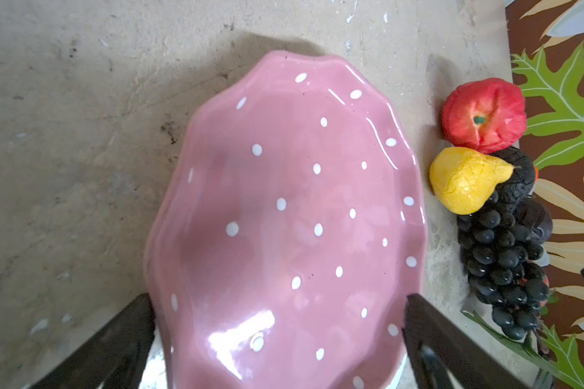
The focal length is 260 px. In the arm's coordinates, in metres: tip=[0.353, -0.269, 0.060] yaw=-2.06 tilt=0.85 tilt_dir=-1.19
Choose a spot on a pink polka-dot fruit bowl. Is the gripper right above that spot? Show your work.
Pink polka-dot fruit bowl: at (285, 250)
Spot straight below the gripper: (235, 285)
Error right in the image: about 0.030 m
Error up in the image: about 0.012 m
Image right, in the arm's axes = (cos(yaw), sin(yaw)) = (cos(-2.06), sin(-2.06)) = (-0.470, -0.883)
Image up, in the arm's axes = (-sin(yaw), cos(yaw)) = (0.883, -0.470)
Move = error right * image right + error up * image up = 0.030 * (-0.470, -0.883) + 0.012 * (0.883, -0.470) = (-0.004, -0.032) m
Target = tip + move = (0.353, -0.269) + (-0.004, -0.032) = (0.349, -0.301) m
Length of the move = sqrt((-0.004)^2 + (-0.032)^2) = 0.032 m
Lined up (within 0.02 m)? 0.032 >= 0.02, so no
